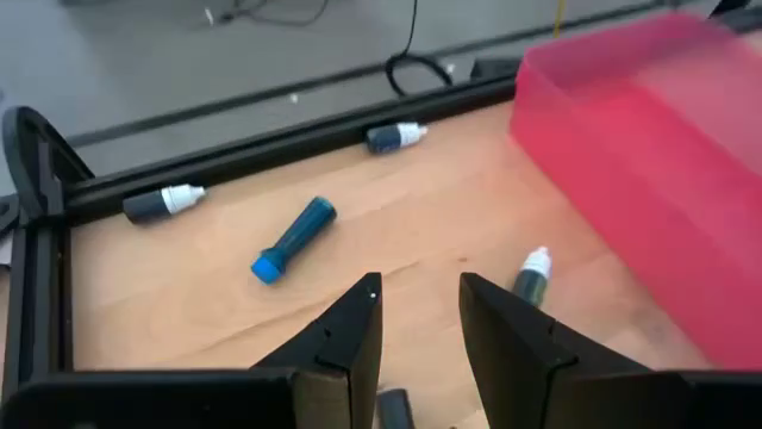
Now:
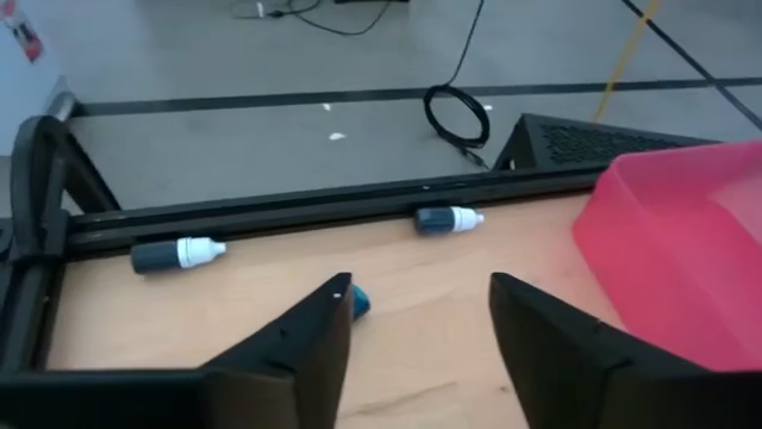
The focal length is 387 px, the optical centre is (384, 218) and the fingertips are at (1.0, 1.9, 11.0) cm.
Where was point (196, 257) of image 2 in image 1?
[180, 202]
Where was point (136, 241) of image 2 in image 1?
[125, 196]
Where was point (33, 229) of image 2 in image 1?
[35, 196]
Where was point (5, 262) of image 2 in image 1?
[17, 228]
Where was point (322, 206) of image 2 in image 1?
[282, 142]
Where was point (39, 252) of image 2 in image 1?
[44, 214]
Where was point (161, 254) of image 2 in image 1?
[150, 204]
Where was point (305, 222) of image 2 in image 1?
[270, 158]
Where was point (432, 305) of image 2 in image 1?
[393, 207]
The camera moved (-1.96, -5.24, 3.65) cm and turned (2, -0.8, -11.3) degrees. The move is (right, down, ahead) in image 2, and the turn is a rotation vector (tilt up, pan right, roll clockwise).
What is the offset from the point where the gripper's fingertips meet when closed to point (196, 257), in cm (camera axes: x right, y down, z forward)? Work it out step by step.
Match in image 1: (180, 202)
Lens distortion: small
With the camera's turn undone = (180, 202) rotated by (-2, 0.8, 11.3) degrees = (193, 177)
Shift in y = 177 - 257 = -80 px
Pixels from centre = 177 - 218 = -41 px
Depth = (focal length * move down - pixels from centre * move ahead) / shift = (387 * (-5.24) - (-41) * 3.65) / (-80) = (-2027.88 - (-149.65)) / (-80) = -1878.23 / (-80) = 23.5 cm
Right of the camera = (x - centre x) * depth / focal length = (196 - 384) * 23.5 / 387 = -11.4 cm
Down from the camera = (y - centre y) * depth / focal length = (257 - 218) * 23.5 / 387 = 2.4 cm
From the fingertips = (right, down, depth) - fingertips = (-11.4, 2.4, 23.5) - (1.0, 1.9, 11.0) = (-12.4, 0.5, 12.5) cm
Would the fingertips close on that exact spot? no
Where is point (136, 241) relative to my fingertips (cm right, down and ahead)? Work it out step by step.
Match in image 1: (125, 196)
Lens distortion: small
With the camera's turn undone = (125, 196) rotated by (-2, 0.8, 11.3) degrees = (141, 160)
Shift in y = 160 - 241 = -81 px
Pixels from centre = 160 - 218 = -58 px
Depth = (focal length * move down - pixels from centre * move ahead) / shift = (387 * (-5.24) - (-58) * 3.65) / (-81) = (-2027.88 - (-211.7)) / (-81) = -1816.18 / (-81) = 22.4 cm
Right of the camera ~ -14.5 cm
Down from the camera ~ 1.3 cm
From the fingertips = (right, down, depth) - fingertips = (-14.5, 1.3, 22.4) - (1.0, 1.9, 11.0) = (-15.5, -0.6, 11.4) cm
Would the fingertips close on that exact spot? no
